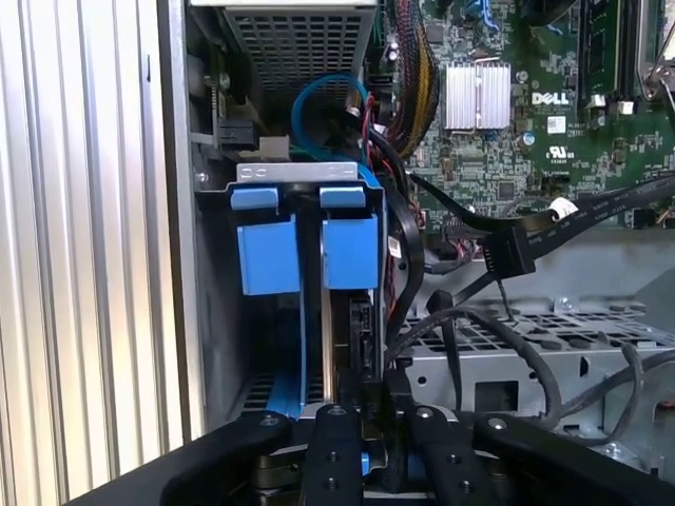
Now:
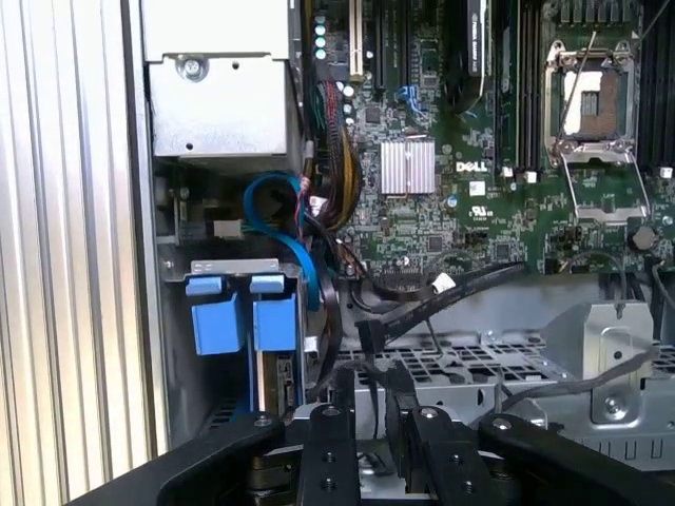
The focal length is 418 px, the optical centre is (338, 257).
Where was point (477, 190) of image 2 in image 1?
[556, 126]
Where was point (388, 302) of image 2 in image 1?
[448, 261]
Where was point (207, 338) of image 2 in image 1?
[257, 272]
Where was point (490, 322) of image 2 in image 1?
[566, 286]
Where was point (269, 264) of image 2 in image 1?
[344, 169]
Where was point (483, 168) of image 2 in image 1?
[564, 100]
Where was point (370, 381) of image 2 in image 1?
[449, 345]
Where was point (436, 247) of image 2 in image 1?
[507, 194]
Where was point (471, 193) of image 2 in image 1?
[550, 130]
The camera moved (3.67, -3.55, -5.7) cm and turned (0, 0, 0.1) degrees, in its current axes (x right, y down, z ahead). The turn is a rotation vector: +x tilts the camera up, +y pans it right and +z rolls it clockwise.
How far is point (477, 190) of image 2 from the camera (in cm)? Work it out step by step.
Same point in image 1: (556, 126)
Lens distortion: small
With the camera's turn undone = (556, 126) rotated by (0, 0, -0.1) degrees = (556, 126)
Shift in x = 556 - 477 = 79 px
Pixels from centre = 556 - 338 = 218 px
Depth = (focal length * move right - pixels from centre * move ahead) / shift = (418 * 3.67 - 218 * (-5.7)) / 79 = (1534.06 - (-1242.6)) / 79 = 2776.66 / 79 = 35.1 cm
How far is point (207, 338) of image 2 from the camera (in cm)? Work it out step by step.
Same point in image 1: (257, 272)
Lens distortion: small
With the camera's turn undone = (257, 272) rotated by (0, 0, -0.1) degrees = (257, 272)
Shift in y = 272 - 338 = -66 px
Pixels from centre = 272 - 257 = 15 px
Depth = (focal length * move down - pixels from centre * move ahead) / shift = (418 * (-3.55) - 15 * (-5.7)) / (-66) = (-1483.9 - (-85.5)) / (-66) = -1398.4 / (-66) = 21.2 cm
